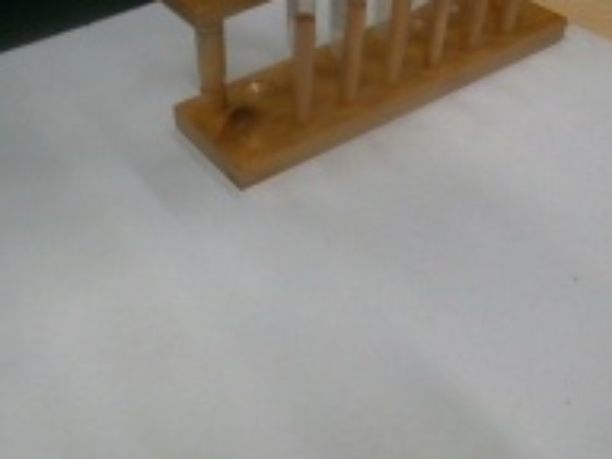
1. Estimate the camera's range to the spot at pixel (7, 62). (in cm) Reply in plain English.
43.2cm.
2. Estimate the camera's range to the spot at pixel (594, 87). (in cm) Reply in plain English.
41.2cm.
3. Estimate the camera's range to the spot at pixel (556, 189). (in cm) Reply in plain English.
34.9cm.
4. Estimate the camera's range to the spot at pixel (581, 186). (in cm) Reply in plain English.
35.2cm.
